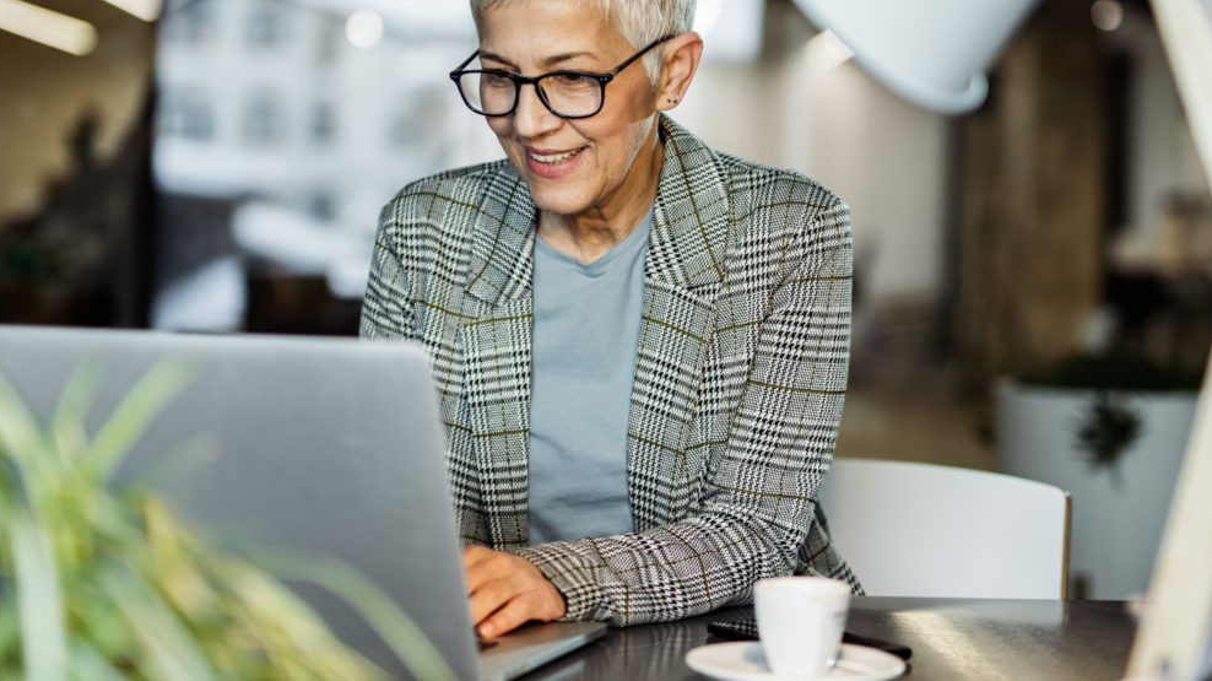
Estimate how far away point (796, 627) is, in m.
0.98
